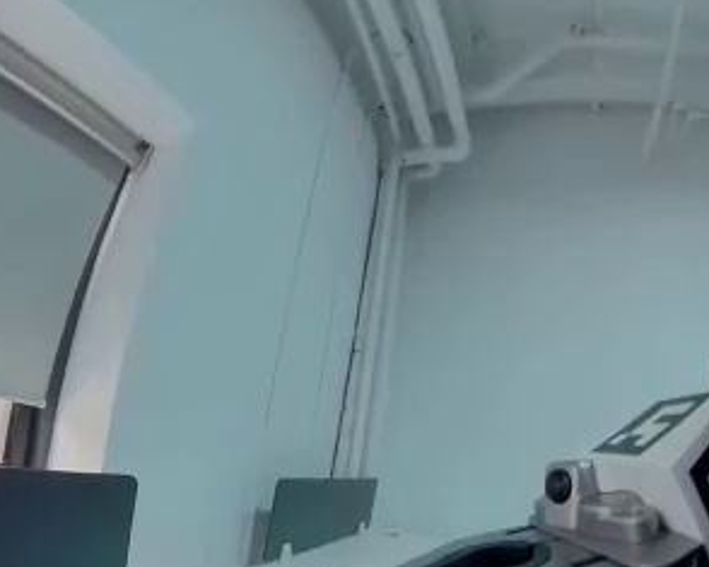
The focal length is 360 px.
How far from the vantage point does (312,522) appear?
967mm

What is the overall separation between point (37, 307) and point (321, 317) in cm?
95.0

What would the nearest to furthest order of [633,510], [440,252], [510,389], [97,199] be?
[633,510]
[97,199]
[510,389]
[440,252]

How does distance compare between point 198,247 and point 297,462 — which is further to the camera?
point 297,462

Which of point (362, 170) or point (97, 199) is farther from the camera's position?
point (362, 170)

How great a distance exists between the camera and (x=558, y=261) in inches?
73.85

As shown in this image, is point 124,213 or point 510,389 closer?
point 124,213

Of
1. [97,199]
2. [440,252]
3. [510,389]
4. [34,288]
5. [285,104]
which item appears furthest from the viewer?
[440,252]

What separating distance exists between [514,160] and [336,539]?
2.339m

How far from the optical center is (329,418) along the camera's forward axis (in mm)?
1397

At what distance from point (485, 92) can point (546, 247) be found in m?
0.957

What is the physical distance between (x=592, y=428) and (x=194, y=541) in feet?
5.549

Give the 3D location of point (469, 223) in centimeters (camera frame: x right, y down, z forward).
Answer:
(65.1, -36.2, 214.1)

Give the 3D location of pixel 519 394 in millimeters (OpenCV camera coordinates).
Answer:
(796, 488, 1603)

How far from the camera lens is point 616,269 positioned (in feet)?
5.814

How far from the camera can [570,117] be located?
2.364 metres

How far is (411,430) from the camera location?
1654 millimetres

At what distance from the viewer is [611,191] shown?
6.555 ft

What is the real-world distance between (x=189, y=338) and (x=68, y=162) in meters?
0.506

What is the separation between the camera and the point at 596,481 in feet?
0.432

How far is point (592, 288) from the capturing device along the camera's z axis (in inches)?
69.15

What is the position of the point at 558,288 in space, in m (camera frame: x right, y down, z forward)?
(1.045, -0.022, 1.807)

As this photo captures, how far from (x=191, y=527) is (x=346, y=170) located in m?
1.534
